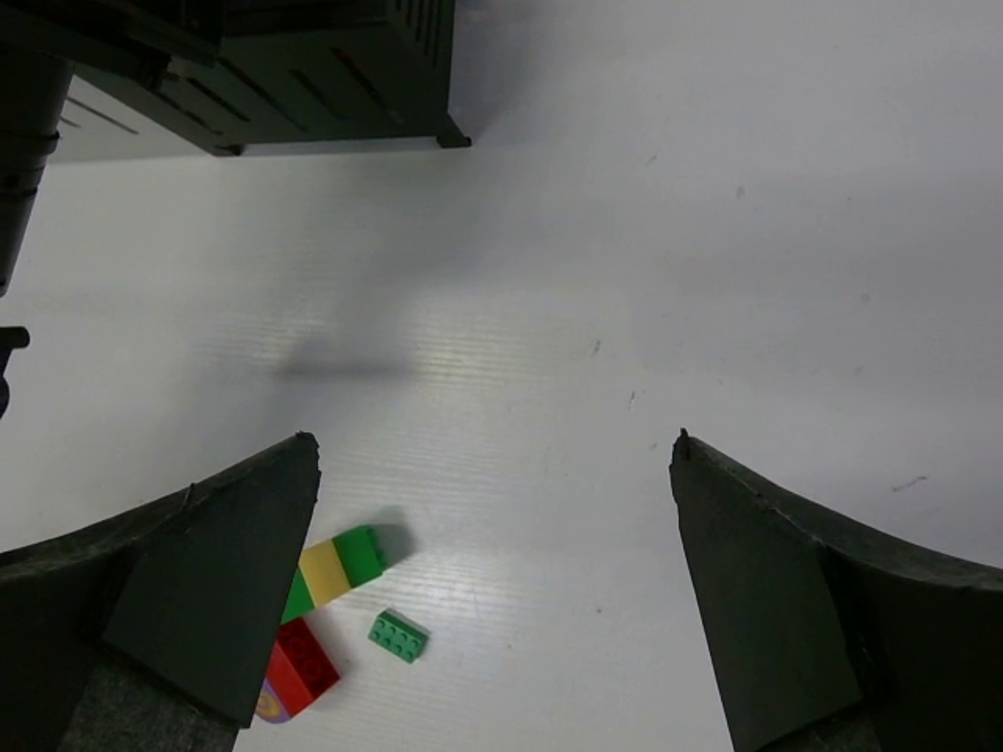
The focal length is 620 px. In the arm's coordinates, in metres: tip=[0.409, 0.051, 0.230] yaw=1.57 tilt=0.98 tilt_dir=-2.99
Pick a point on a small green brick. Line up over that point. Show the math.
Small green brick: pixel (397, 635)
Spot straight below the gripper: (594, 435)
Error right in the image ≈ -0.120 m
Error up in the image ≈ -0.121 m
Image right, in the arm's axes = (cos(yaw), sin(yaw)) = (cos(1.57), sin(1.57)) = (0.001, 1.000)
Image up, in the arm's axes = (-sin(yaw), cos(yaw)) = (-1.000, 0.001)
Move = error right × image right + error up × image up = -0.120 × (0.001, 1.000) + (-0.121) × (-1.000, 0.001) = (0.121, -0.120) m
Target = tip + move = (0.409, 0.051) + (0.121, -0.120) = (0.530, -0.069) m
Distance to move = √(0.121² + (-0.120)²) = 0.170 m
Lined up before the move (within 0.02 m)? 0.170 ≥ 0.02, so no
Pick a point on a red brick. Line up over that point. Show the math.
Red brick: pixel (296, 666)
Spot straight below the gripper: (594, 435)
Error right in the image ≈ -0.174 m
Error up in the image ≈ -0.136 m
Image right, in the arm's axes = (cos(yaw), sin(yaw)) = (cos(1.57), sin(1.57)) = (0.001, 1.000)
Image up, in the arm's axes = (-sin(yaw), cos(yaw)) = (-1.000, 0.001)
Move = error right × image right + error up × image up = -0.174 × (0.001, 1.000) + (-0.136) × (-1.000, 0.001) = (0.136, -0.174) m
Target = tip + move = (0.409, 0.051) + (0.136, -0.174) = (0.545, -0.123) m
Distance to move = √(0.136² + (-0.174)²) = 0.221 m
Lined up before the move (within 0.02 m)? 0.221 ≥ 0.02, so no
